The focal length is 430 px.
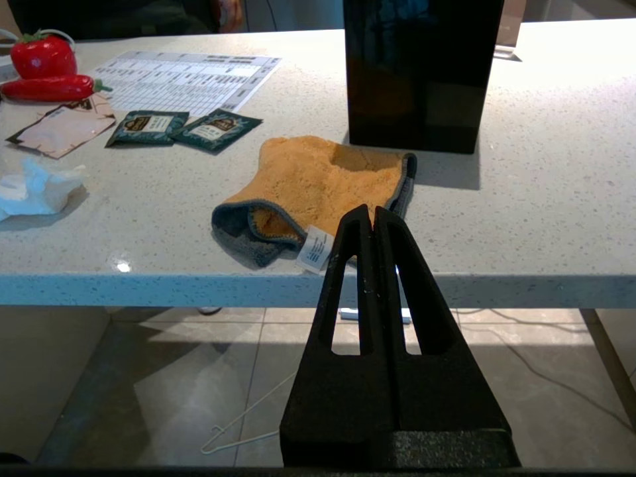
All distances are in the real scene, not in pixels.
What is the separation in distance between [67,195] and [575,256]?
44.8 cm

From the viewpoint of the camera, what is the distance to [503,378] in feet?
3.88

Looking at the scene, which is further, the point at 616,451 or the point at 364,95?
the point at 616,451

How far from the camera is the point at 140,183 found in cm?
43.0

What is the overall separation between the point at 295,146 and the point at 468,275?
0.652 ft

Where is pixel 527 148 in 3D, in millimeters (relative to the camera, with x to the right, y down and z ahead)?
(223, -95, 441)

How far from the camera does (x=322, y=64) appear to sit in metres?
0.66

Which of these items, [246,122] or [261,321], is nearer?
[246,122]

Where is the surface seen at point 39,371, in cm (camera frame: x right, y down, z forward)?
(-78.8, 37.6, 121.1)

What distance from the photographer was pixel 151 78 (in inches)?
25.64

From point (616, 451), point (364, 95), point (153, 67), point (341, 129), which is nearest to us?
point (364, 95)

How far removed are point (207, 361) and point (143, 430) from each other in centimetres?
26.0

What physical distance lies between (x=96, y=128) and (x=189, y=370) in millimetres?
1005

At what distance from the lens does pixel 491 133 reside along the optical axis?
1.538 ft

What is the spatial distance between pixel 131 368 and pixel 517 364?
1198 millimetres

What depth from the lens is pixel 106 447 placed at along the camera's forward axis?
3.950 ft

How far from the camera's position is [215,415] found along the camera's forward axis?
1.24 m

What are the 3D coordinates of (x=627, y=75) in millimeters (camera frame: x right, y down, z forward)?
(422, -222, 557)

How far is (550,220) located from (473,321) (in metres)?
1.04

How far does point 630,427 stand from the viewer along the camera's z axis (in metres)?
1.05

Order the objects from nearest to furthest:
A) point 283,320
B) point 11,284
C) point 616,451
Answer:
point 11,284, point 616,451, point 283,320

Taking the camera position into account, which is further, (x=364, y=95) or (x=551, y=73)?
(x=551, y=73)

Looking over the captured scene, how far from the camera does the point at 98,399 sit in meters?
1.31
